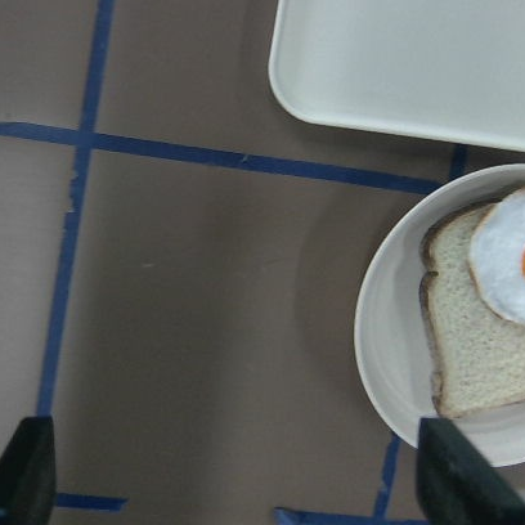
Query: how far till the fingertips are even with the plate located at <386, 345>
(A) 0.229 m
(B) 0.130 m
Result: A
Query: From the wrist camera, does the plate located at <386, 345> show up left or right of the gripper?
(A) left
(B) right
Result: B
